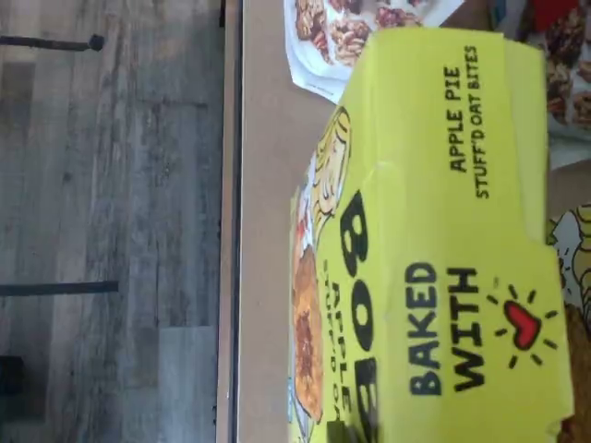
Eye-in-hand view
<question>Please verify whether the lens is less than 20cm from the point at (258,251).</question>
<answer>No.</answer>
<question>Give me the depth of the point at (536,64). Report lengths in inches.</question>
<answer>It's about 5.5in away.</answer>
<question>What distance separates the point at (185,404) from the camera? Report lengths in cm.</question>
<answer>Close to 92.3cm.</answer>
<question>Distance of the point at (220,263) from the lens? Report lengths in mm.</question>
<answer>The camera is 991mm from the point at (220,263).</answer>
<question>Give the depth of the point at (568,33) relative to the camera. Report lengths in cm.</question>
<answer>The point at (568,33) sits about 26.6cm away.</answer>
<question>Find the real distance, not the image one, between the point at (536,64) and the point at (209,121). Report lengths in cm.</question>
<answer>Close to 96.2cm.</answer>
